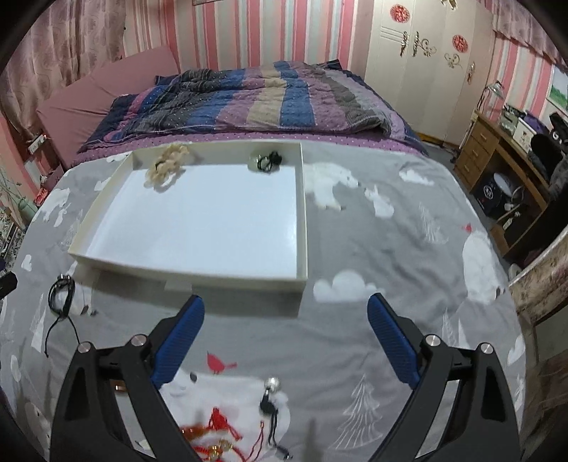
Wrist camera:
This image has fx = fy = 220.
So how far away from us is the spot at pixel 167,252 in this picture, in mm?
Around 242 mm
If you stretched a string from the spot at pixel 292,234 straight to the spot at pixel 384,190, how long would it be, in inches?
Around 6.7 in
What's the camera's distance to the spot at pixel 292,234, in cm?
Around 26.4 cm
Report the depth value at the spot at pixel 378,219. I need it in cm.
Around 28.0 cm
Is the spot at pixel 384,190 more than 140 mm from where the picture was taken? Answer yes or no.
Yes
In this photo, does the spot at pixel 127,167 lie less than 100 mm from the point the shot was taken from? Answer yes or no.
No
